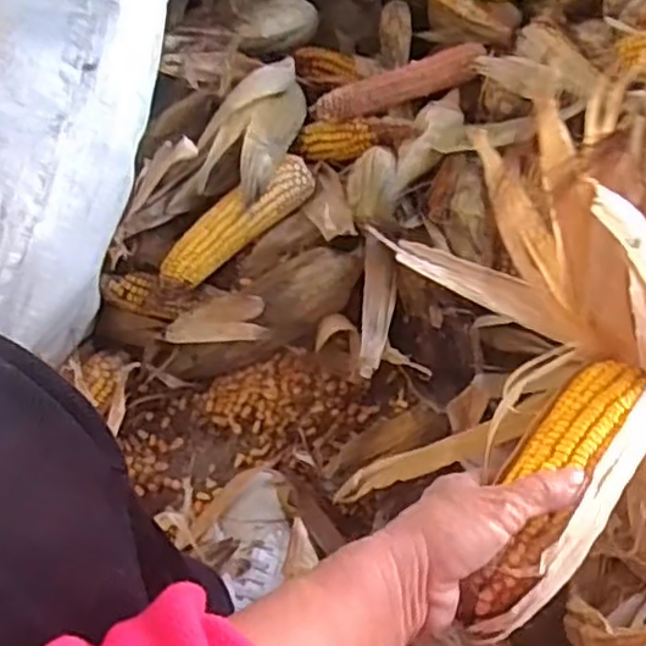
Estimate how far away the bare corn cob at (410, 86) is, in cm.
74.8
